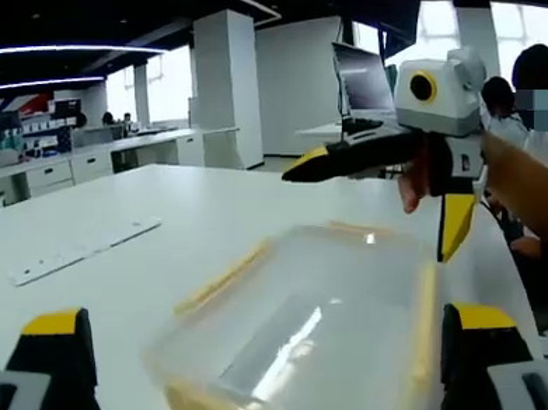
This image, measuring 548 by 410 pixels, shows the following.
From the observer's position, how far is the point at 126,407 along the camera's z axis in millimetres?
158

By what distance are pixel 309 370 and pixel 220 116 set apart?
4.245 meters

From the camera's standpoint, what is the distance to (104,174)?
2.176m

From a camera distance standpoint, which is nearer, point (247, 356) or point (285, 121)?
point (247, 356)

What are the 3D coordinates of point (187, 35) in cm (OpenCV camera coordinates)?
(-155.8, -300.8, 450.7)

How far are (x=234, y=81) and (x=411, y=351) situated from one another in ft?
13.864

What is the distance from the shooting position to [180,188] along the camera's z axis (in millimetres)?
763

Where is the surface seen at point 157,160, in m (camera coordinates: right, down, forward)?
(-1.219, -0.454, 2.911)

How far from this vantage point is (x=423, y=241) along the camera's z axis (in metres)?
0.383

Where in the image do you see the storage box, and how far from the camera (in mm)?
[300,358], 215 mm

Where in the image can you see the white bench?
[20,302]

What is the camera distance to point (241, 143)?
4222mm

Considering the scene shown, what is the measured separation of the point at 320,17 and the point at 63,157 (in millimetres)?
4114

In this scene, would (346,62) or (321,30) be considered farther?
(321,30)

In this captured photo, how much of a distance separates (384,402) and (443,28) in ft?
15.822

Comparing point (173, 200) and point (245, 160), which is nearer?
point (173, 200)

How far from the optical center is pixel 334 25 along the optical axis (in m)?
3.940

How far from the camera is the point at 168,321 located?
0.860ft

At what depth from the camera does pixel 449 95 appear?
0.641 ft
